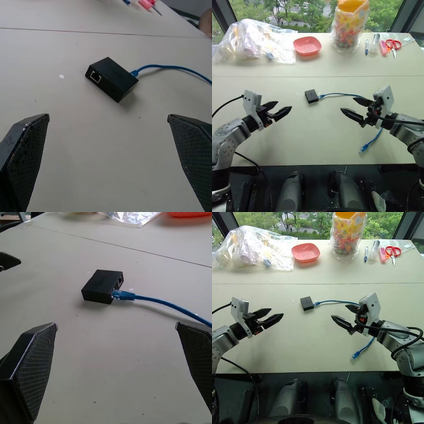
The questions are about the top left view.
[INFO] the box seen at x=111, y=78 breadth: 5.7 centimetres.
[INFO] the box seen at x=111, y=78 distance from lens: 21.6 centimetres.
